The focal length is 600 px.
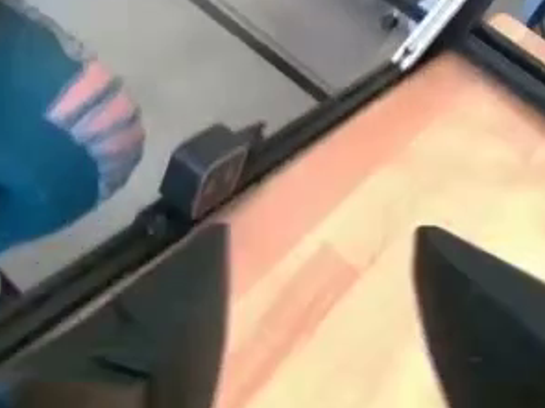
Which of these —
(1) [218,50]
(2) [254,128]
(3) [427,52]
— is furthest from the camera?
(1) [218,50]

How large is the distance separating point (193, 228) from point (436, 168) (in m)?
0.242

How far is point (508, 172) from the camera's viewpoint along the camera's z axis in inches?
22.19

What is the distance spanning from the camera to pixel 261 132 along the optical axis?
426 millimetres

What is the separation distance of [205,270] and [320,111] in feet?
1.452

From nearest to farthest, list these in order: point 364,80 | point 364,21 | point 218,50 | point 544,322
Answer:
point 544,322 < point 364,80 < point 218,50 < point 364,21

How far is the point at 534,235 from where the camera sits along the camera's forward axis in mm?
518

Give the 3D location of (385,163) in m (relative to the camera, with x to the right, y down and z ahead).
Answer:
(0.096, -0.035, 0.511)

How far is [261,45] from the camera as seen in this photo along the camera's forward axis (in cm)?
200.6

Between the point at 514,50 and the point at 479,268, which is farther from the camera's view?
the point at 514,50

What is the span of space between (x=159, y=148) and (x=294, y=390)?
124.6 centimetres

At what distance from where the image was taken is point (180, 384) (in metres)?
0.072

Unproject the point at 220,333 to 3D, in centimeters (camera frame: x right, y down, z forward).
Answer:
(-0.8, 2.0, 9.7)

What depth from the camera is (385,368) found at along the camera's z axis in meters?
0.381

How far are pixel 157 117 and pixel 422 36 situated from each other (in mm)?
1086

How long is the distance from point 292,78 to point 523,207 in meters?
1.451

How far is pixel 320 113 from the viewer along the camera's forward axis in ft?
1.698

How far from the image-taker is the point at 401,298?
0.421m

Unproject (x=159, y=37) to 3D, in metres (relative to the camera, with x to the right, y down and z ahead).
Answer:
(-0.351, -0.519, 1.831)

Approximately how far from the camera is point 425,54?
0.660 metres

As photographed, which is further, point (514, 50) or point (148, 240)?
point (514, 50)

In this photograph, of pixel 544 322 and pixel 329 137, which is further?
pixel 329 137

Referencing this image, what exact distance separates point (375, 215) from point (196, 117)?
1243mm
